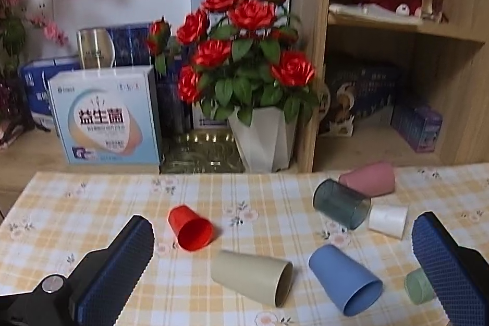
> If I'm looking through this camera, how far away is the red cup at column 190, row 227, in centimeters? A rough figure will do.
52 cm
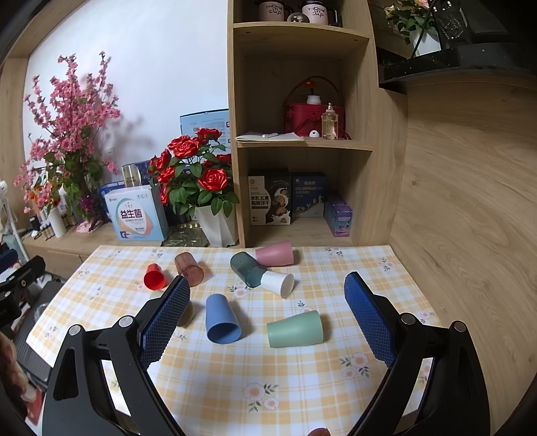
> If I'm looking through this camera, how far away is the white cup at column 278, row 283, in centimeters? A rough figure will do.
49 cm
